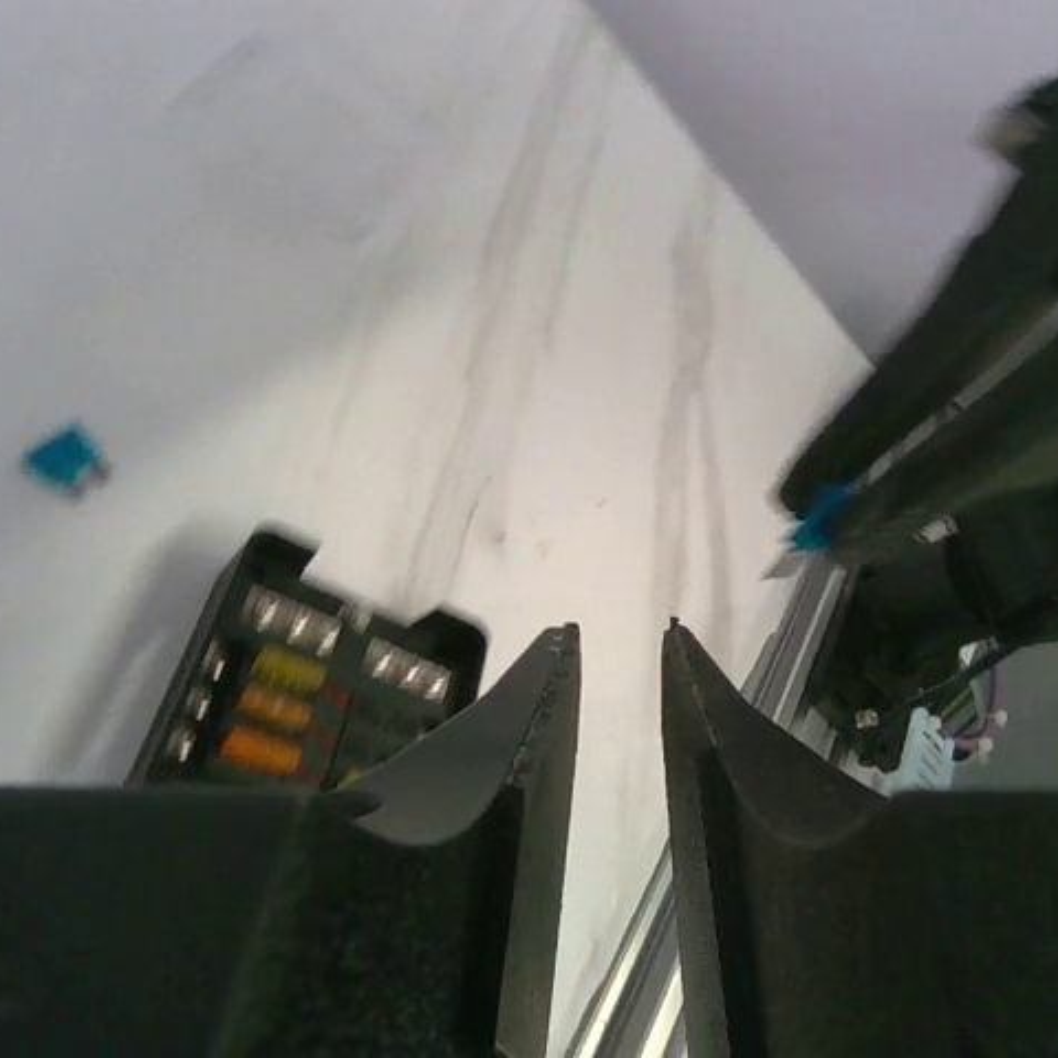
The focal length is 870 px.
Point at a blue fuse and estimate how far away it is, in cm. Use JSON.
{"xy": [69, 461], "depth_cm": 26.4}
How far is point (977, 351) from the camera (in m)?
0.123
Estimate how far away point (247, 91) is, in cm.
37.7
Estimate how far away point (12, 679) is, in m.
0.234
